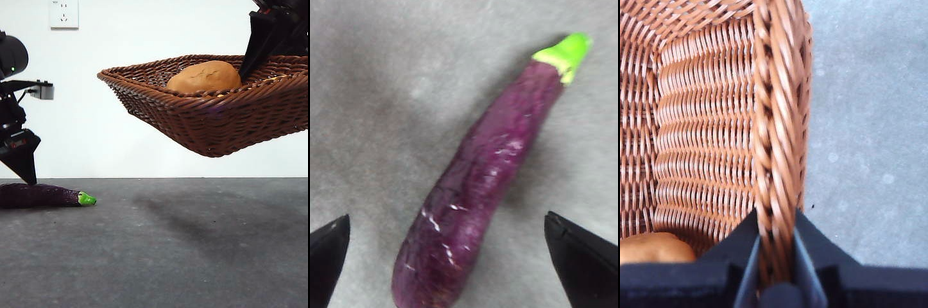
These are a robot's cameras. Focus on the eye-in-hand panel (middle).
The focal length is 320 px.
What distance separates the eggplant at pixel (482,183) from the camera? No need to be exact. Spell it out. Sixteen centimetres
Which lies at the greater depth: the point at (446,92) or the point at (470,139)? The point at (446,92)
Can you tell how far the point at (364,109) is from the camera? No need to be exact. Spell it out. Twenty-one centimetres
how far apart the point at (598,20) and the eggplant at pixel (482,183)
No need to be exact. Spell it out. Twelve centimetres
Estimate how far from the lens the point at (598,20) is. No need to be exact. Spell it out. Nineteen centimetres
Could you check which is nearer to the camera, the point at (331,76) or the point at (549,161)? The point at (549,161)
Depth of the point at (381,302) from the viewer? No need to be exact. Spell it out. Twenty centimetres
